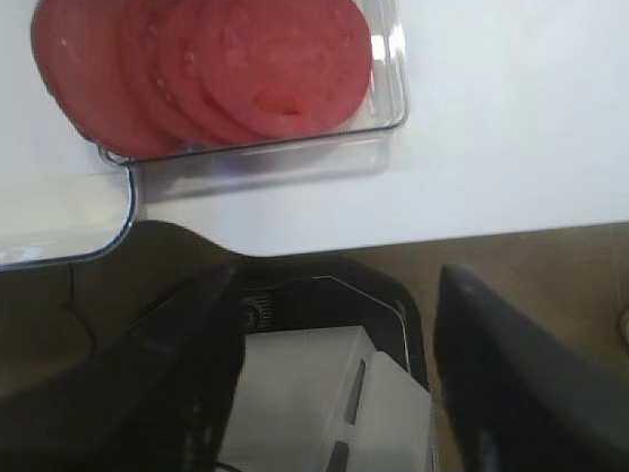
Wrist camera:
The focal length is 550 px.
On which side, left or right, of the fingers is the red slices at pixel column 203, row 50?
left
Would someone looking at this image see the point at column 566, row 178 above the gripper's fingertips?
yes
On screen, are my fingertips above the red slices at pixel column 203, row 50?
no
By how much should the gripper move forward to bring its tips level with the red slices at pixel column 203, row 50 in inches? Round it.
~6 inches
